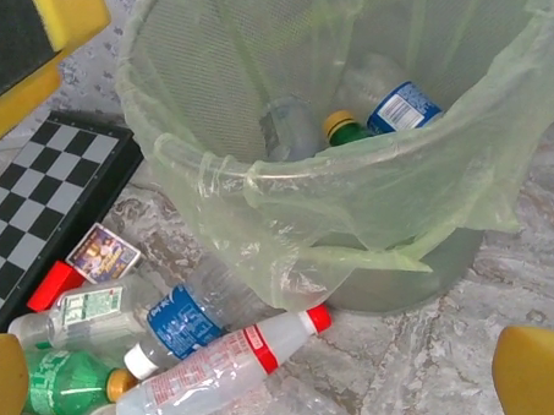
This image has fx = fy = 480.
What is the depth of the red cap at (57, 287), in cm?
51.8
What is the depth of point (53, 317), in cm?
49.8
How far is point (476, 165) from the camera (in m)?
0.210
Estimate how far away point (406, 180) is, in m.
0.205
